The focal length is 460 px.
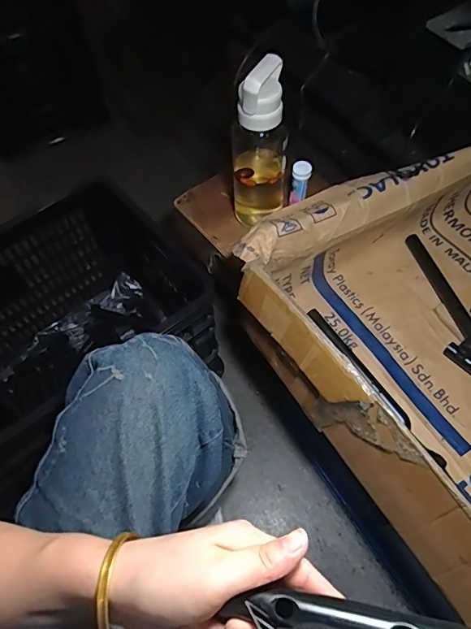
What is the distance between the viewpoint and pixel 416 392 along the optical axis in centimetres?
69.2

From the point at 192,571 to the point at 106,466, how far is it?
8.84 inches

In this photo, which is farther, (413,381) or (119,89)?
(119,89)

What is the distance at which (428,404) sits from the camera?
683 millimetres

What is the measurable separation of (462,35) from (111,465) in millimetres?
688

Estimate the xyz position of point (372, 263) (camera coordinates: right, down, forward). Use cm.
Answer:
(23.5, -8.7, 78.8)

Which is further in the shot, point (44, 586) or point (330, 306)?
point (330, 306)

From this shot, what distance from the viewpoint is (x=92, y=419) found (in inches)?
18.34

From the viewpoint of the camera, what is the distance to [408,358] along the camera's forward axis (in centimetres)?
71.6

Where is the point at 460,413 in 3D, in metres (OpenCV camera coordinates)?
(0.329, 0.144, 0.671)

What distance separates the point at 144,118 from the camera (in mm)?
1514

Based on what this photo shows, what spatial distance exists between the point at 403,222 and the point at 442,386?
0.284 meters

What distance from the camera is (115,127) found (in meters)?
1.455

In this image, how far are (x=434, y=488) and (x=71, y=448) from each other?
1.311 ft

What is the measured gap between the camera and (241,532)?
28.5 cm

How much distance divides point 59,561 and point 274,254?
49.9cm

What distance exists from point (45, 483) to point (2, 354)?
0.610m

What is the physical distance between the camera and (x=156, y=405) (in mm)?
474

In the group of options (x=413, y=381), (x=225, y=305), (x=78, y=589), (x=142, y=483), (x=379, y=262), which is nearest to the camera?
(x=78, y=589)

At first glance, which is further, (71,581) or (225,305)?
(225,305)

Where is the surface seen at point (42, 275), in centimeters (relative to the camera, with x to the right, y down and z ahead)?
(-38.0, -7.8, 90.3)

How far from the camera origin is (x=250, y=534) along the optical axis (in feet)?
0.933

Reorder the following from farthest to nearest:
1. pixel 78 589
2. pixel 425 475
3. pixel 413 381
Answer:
1. pixel 413 381
2. pixel 425 475
3. pixel 78 589
